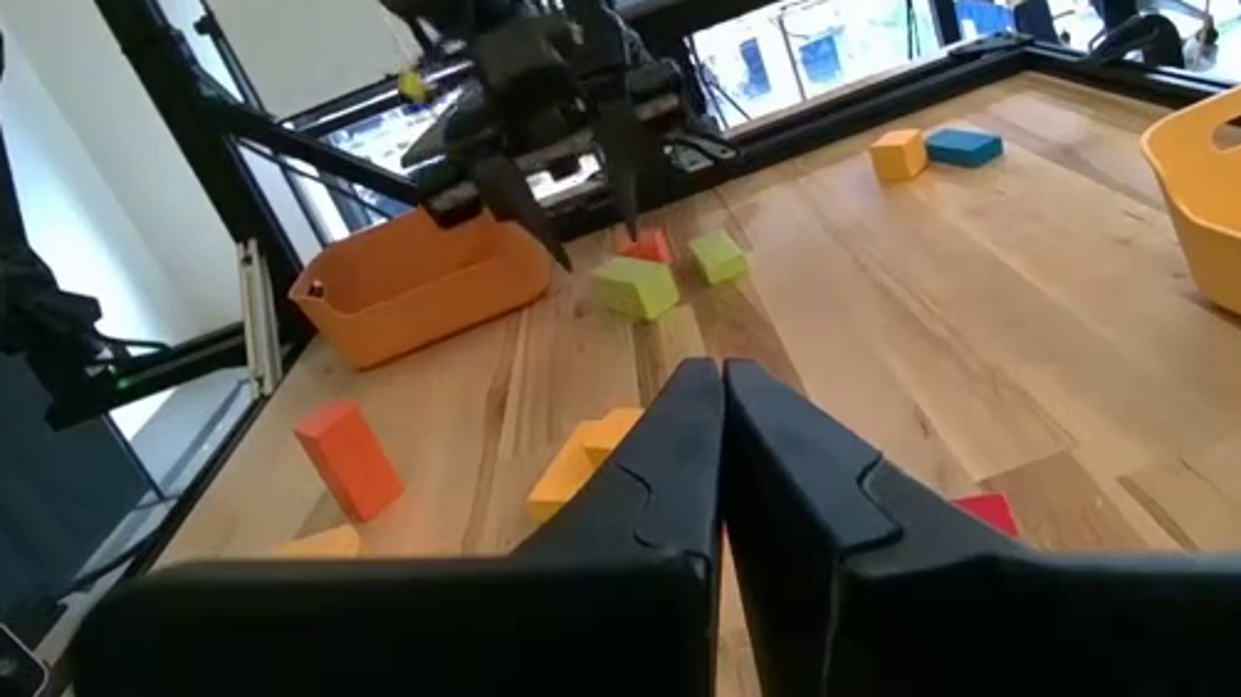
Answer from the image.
Would pushing the red block @ (334,436) to the right, as seen from the camera, move it toward the small blue cube @ (957,149)?
yes
Where would you grab the red block @ (334,436), its left or right side, to pull it out toward the nearest side edge of the image?
left
With col = 1 - int(2 * x / width), which index would the small blue cube @ (957,149) get, column 1 or column 0?
column 0
